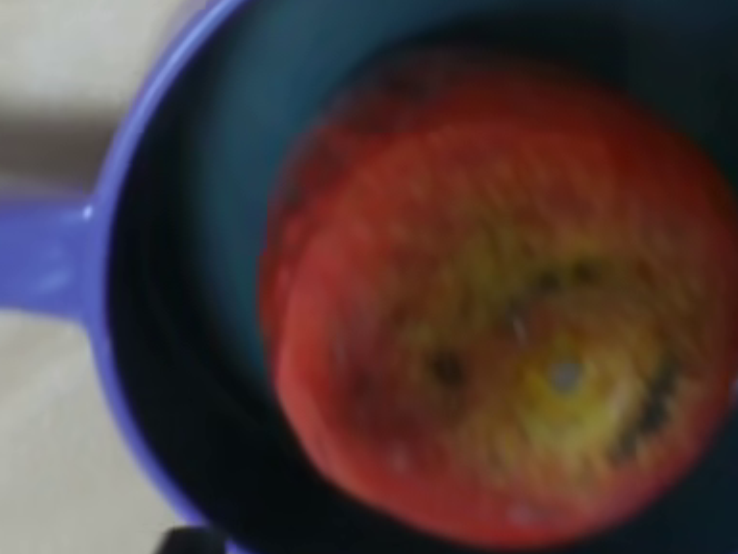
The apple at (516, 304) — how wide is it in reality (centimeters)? 6.9 centimeters
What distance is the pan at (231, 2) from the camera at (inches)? 6.2 inches
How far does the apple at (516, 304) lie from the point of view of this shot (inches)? 5.9 inches
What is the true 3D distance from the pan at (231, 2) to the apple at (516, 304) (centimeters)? 5.5 centimeters
